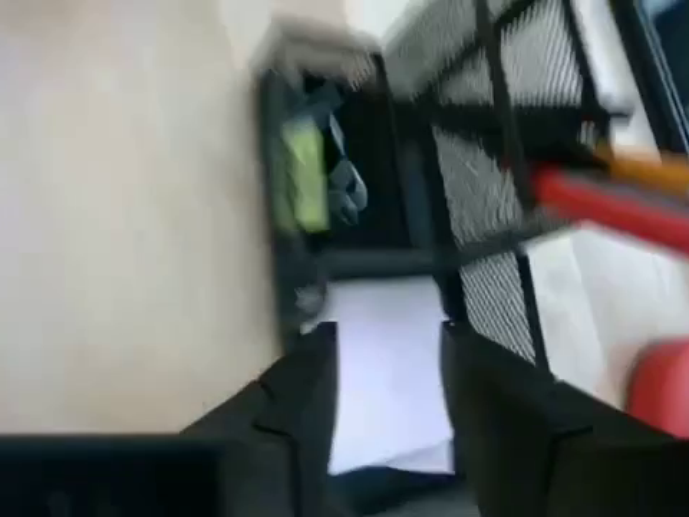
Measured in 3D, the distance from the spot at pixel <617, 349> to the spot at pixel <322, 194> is 24.6 cm.
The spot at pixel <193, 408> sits 17.5 cm from the camera.
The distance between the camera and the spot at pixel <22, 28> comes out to 17.6 cm.
